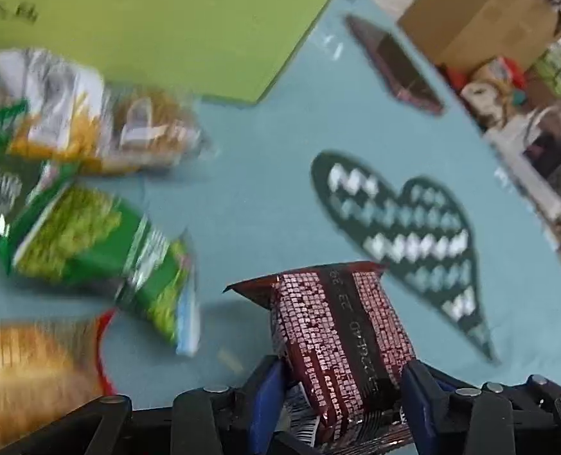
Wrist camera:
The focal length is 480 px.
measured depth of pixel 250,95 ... 30.0 cm
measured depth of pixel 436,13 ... 83.6 cm
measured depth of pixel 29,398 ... 12.2 cm
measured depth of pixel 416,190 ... 35.0 cm
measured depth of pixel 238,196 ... 25.2 cm
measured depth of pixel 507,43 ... 83.0 cm
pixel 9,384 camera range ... 12.1 cm
